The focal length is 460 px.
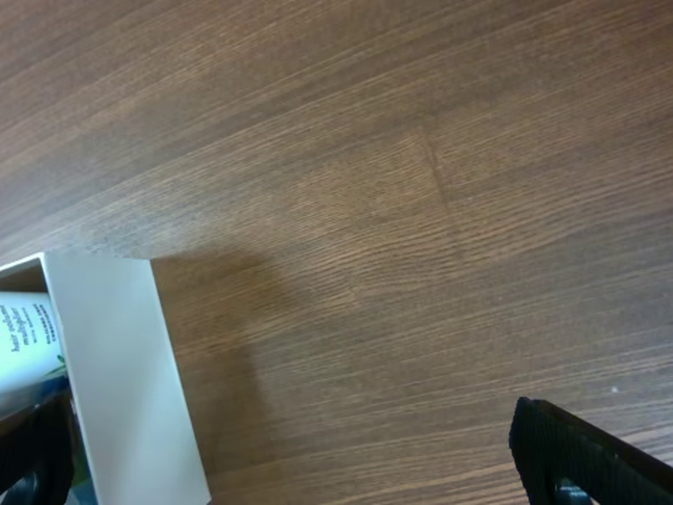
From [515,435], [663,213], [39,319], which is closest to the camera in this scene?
[515,435]

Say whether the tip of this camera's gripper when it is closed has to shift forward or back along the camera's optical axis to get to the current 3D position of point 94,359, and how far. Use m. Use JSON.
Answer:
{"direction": "forward", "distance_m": 0.154}

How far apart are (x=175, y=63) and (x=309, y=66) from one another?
110mm

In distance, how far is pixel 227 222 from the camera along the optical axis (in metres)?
0.33

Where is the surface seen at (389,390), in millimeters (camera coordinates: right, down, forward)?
(34, 91, 303)

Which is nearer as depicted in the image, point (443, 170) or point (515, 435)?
point (515, 435)

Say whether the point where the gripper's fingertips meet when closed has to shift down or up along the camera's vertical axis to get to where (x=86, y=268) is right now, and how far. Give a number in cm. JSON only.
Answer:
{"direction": "up", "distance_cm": 2.5}

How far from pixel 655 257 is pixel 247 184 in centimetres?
26.4

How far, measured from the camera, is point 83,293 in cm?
25.7

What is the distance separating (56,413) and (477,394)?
26.0cm

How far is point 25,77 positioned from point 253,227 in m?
0.26

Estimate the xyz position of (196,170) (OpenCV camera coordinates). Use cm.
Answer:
(-10.6, -6.2, 33.9)

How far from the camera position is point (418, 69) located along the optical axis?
31.2 centimetres

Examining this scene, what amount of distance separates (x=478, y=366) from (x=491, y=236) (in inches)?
3.27

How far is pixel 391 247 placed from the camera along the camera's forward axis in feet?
1.01

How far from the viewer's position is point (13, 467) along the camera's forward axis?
7.0cm

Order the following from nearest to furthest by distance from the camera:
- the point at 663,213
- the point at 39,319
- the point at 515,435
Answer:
1. the point at 515,435
2. the point at 39,319
3. the point at 663,213

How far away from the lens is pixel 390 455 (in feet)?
0.99

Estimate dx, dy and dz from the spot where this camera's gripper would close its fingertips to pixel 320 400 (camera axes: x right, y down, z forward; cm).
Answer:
(-0.5, 6.7, 21.7)

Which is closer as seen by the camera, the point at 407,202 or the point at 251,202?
the point at 407,202

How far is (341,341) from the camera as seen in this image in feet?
1.02

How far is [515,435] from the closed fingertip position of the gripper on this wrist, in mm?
45

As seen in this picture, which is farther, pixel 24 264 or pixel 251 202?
pixel 251 202

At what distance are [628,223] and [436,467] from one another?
191mm

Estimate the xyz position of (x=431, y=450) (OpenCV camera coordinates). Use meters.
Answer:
(0.060, 0.127, 0.296)

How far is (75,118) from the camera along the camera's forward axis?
36.4 centimetres

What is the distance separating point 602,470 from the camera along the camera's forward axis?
0.233 feet
